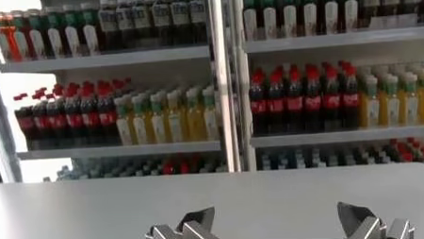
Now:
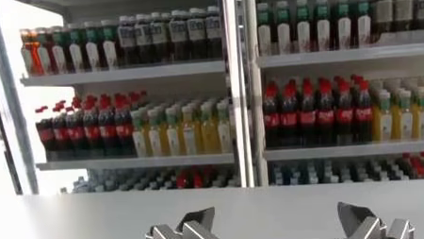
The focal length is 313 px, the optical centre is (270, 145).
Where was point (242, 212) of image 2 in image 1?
[225, 196]
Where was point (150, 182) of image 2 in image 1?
[136, 171]
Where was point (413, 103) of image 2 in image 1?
[400, 89]
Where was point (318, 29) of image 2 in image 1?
[305, 13]
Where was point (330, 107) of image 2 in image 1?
[317, 93]
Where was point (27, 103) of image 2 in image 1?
[5, 90]
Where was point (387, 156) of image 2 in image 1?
[375, 142]
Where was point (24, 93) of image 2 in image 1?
[1, 79]
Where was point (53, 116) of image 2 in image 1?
[33, 104]
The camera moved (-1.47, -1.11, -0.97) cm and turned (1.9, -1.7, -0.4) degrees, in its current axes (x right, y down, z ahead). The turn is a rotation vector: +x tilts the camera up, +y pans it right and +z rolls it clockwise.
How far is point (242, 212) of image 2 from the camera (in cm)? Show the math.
In image 1: (225, 196)
Lens distortion: small
Without the rotation = (225, 196) rotated by (-1.9, 1.7, 0.4) degrees = (234, 206)
Parallax in x = 234 - 242 = -8 px, too small to triangulate
Estimated depth ≈ 59.7 cm
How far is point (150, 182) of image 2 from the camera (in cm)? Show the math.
In image 1: (136, 171)
Lens distortion: small
Without the rotation = (136, 171) rotated by (-1.9, 1.7, 0.4) degrees = (146, 180)
Parallax in x = 146 - 150 = -4 px, too small to triangulate
Estimated depth ≈ 145.4 cm
